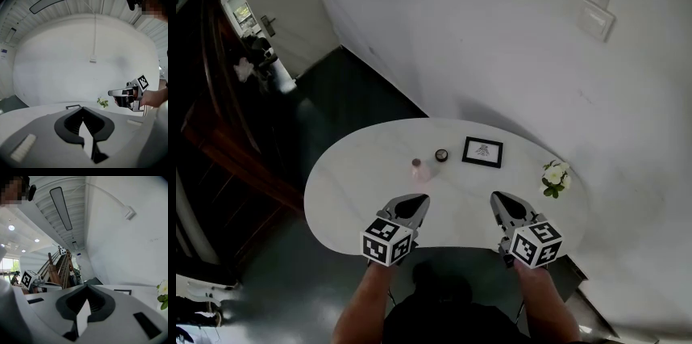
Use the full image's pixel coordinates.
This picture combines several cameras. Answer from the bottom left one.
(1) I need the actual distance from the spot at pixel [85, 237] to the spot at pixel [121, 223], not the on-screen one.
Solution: 229 centimetres
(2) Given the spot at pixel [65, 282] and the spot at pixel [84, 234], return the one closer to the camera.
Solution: The spot at pixel [65, 282]
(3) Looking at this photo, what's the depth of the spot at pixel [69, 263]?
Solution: 309 centimetres
